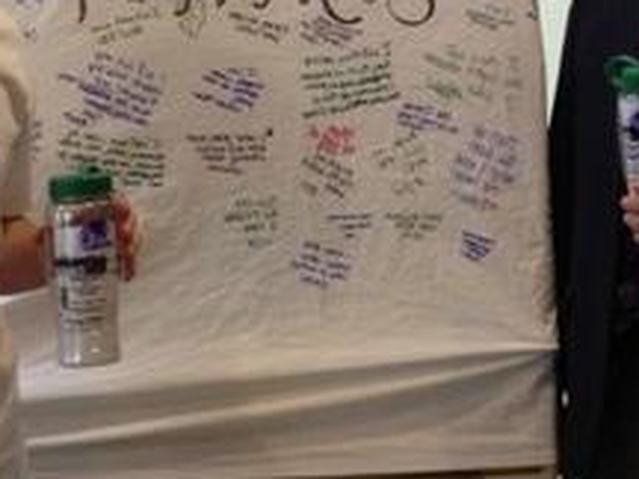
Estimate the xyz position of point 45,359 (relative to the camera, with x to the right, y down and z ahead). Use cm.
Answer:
(-33, 14, 193)

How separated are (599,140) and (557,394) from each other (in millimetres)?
337

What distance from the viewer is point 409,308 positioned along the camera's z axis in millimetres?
2015

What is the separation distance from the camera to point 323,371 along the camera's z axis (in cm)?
197

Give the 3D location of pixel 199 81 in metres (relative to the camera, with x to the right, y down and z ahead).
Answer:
(-0.15, -0.20, 1.98)

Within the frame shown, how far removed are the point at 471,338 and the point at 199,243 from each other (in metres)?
0.36

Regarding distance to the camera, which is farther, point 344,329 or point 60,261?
point 344,329

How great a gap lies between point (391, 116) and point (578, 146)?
24 cm

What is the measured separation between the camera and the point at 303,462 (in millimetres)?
1964

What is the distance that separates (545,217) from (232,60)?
453 millimetres

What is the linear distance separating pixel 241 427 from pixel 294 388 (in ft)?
0.26

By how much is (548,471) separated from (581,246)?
11.5 inches

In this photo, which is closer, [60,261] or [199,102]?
[60,261]

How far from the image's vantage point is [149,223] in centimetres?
197

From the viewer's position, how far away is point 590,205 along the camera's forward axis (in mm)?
1950

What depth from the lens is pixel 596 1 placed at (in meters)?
1.98

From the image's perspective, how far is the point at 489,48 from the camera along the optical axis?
2.05m

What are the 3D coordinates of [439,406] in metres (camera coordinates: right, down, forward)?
(0.15, 0.21, 1.99)

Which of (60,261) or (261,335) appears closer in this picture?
(60,261)

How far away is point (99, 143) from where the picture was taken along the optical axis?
1.95 meters

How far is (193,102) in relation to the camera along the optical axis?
1.97 metres
